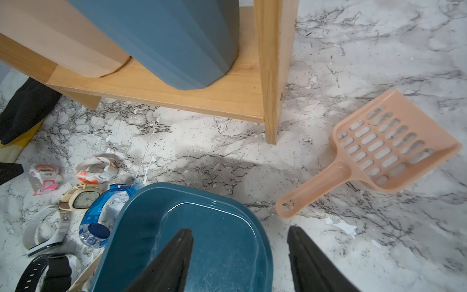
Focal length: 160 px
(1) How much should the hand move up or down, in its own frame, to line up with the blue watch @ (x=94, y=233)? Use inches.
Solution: down by 4.3 inches
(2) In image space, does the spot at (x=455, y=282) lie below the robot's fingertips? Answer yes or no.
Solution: yes
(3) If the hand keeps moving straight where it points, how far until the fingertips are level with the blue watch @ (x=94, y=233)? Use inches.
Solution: 3.2 inches
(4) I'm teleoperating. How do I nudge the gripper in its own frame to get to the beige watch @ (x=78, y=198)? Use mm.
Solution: left by 230 millimetres / down by 84 millimetres / forward by 117 millimetres
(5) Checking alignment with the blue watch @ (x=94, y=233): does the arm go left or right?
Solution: left
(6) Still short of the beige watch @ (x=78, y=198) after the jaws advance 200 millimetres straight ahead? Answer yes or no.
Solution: no
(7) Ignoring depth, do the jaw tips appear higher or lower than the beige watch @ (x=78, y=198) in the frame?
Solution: lower
